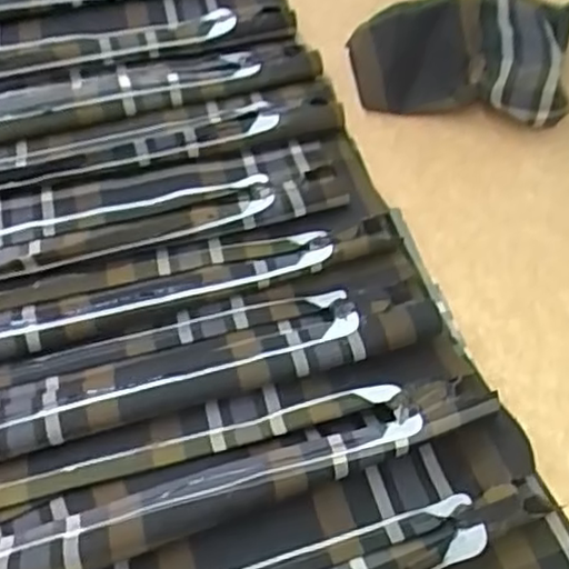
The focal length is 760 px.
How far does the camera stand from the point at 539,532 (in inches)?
12.47

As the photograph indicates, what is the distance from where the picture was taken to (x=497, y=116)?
0.43m

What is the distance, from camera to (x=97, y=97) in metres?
0.43

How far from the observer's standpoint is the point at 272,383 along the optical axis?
0.35 m

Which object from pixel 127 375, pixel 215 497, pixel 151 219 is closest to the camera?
pixel 215 497

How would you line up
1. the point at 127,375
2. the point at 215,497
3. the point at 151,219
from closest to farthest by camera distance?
1. the point at 215,497
2. the point at 127,375
3. the point at 151,219

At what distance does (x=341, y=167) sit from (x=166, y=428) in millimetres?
168

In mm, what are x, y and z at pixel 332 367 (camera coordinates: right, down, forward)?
(22, 38, 352)

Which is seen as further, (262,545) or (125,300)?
(125,300)

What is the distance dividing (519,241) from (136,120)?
8.87 inches

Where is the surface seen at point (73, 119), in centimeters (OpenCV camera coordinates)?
(-11.9, -9.3, 43.6)

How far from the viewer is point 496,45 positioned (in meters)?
0.42

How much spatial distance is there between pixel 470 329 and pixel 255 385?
0.11 metres

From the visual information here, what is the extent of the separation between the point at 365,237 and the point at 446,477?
12.5cm

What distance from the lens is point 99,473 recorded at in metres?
0.33

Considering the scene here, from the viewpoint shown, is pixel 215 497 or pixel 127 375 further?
pixel 127 375

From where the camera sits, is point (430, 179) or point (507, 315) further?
point (430, 179)

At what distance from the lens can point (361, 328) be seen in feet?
1.18

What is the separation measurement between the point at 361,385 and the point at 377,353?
18mm

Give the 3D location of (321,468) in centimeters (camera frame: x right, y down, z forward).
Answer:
(1.6, 7.7, 31.7)

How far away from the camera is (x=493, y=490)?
31.0 centimetres

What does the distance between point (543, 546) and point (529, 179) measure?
19.9 centimetres

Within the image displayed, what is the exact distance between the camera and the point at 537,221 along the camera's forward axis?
40.5 centimetres
